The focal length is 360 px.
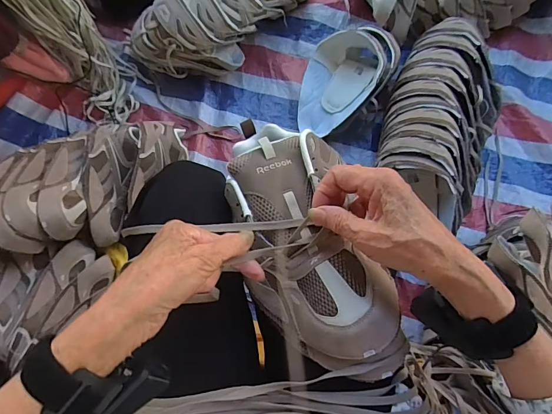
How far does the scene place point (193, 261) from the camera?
265mm

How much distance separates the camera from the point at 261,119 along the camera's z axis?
2.972 ft

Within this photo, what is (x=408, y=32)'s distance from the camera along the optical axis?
2.864 ft

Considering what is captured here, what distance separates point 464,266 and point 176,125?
67.0 centimetres

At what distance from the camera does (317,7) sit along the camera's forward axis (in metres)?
0.981

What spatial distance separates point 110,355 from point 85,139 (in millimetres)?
617

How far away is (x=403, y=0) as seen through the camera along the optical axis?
84.1 centimetres

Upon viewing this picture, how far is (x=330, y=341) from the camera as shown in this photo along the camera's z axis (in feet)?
1.061

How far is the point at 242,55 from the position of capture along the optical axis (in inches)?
36.23

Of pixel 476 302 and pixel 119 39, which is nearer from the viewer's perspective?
pixel 476 302

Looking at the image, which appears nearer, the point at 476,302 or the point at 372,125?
the point at 476,302

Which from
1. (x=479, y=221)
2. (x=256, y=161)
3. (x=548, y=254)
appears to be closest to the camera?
(x=256, y=161)

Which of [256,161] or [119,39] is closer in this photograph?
[256,161]

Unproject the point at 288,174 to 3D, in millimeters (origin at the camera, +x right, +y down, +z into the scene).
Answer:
(13, -33, 364)

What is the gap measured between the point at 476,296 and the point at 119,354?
0.842ft

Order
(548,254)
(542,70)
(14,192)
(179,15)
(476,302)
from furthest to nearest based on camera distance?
(542,70), (179,15), (14,192), (548,254), (476,302)

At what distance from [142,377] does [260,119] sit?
73.3 cm

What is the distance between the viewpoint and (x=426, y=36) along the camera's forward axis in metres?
0.838

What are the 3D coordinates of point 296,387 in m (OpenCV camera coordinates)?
(0.019, 0.172, 0.342)

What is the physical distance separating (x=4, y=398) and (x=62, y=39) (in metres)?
0.788

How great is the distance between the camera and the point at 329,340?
0.323 m

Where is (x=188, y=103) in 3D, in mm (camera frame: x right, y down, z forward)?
(-223, -265, 914)

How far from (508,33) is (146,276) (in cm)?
115.2
